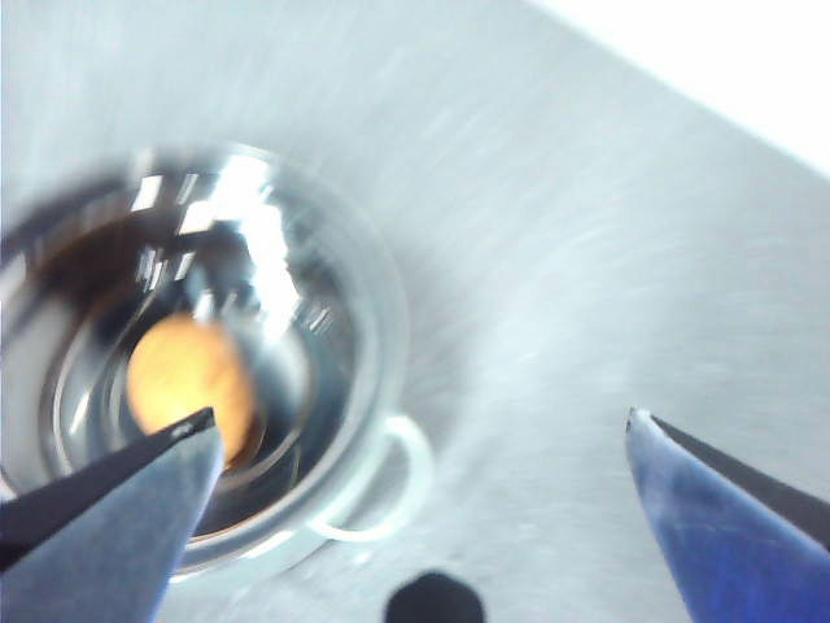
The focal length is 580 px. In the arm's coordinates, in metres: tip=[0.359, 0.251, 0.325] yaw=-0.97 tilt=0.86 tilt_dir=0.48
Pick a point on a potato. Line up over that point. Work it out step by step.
Potato: pixel (191, 379)
Going straight down, the gripper lands at: (353, 552)
Gap right in the image ≈ -0.102 m
Gap up in the image ≈ 0.077 m
Image right, in the arm's axes = (cos(yaw), sin(yaw)) = (cos(-0.97), sin(-0.97)) = (0.565, -0.825)
Image up, in the arm's axes = (-sin(yaw), cos(yaw)) = (0.825, 0.565)
Move = gap right × image right + gap up × image up = -0.102 × (0.565, -0.825) + 0.077 × (0.825, 0.565) = (0.006, 0.128) m
Target = tip + move = (0.359, 0.251) + (0.006, 0.128) = (0.365, 0.379) m
Length of the move = √(0.006² + 0.128²) = 0.128 m
Lined up before the move (within 0.02 m)? 0.128 ≥ 0.02, so no
